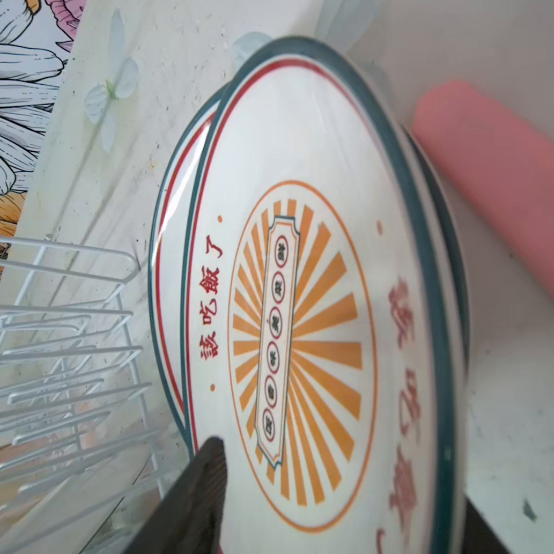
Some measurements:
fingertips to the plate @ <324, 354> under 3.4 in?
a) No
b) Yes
b) Yes

